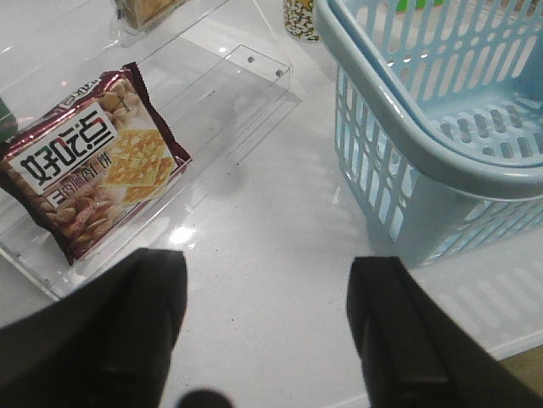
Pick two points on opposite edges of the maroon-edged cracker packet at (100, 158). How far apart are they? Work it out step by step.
Actual size ~ 13.6 cm
Opposite edges: (27, 210), (160, 116)
Size in the image = sqrt((160 - 27)**2 + (210 - 116)**2) = 163 px
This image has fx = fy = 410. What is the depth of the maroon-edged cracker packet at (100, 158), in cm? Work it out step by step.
Depth = focal length * actual size / size in the image = 410 * 13.6 / 163 = 34.2 cm
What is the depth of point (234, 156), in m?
0.462
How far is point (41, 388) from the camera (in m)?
0.064
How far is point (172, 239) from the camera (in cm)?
40.2
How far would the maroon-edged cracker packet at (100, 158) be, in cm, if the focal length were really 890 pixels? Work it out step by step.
Depth = focal length * actual size / size in the image = 890 * 13.6 / 163 = 74.3 cm
